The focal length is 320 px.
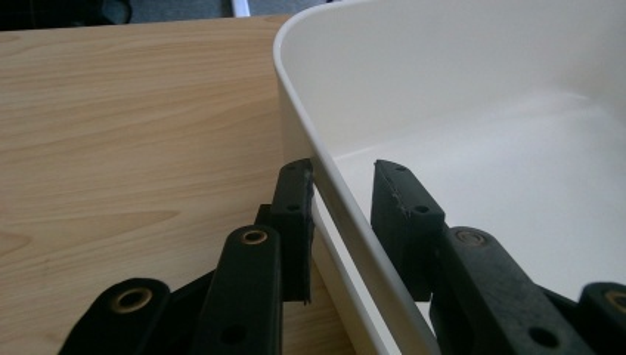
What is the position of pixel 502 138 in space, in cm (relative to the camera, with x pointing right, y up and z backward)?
(13.7, 2.8, -22.7)

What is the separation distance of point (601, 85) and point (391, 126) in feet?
0.574

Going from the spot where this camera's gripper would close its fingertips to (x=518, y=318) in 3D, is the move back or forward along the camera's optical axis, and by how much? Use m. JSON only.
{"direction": "back", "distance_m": 0.062}

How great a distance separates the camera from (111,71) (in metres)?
0.239

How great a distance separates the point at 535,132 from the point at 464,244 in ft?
0.709

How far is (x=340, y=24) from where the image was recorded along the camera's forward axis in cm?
13.7

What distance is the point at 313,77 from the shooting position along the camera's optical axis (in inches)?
6.22

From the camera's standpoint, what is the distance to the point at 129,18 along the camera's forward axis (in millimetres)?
1322

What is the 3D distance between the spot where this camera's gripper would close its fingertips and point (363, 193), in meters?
0.081

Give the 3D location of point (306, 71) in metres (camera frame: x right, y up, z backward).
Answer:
(-0.002, 0.049, -0.150)

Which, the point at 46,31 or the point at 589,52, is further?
the point at 46,31

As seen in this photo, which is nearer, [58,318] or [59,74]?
[58,318]

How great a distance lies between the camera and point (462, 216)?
0.190 metres

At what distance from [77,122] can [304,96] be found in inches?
6.21

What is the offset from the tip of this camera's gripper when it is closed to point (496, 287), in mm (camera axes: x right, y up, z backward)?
(23, -13, 55)

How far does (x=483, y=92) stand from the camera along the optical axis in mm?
222

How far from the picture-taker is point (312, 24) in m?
0.129

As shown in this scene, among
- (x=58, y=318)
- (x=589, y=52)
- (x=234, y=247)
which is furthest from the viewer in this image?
(x=589, y=52)

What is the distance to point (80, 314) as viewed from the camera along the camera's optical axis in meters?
0.144

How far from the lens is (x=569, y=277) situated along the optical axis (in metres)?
0.176

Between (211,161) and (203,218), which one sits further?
(211,161)

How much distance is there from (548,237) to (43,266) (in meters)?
0.274

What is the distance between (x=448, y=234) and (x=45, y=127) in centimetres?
24.6

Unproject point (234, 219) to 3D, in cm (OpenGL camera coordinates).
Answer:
(-4.3, -2.4, -17.7)

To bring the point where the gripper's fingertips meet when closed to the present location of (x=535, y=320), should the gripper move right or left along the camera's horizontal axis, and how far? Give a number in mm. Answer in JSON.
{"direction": "right", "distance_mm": 25}

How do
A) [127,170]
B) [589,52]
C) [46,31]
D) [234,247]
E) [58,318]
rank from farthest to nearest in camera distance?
[46,31] > [589,52] > [127,170] > [58,318] > [234,247]

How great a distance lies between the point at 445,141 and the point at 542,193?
6.9 centimetres
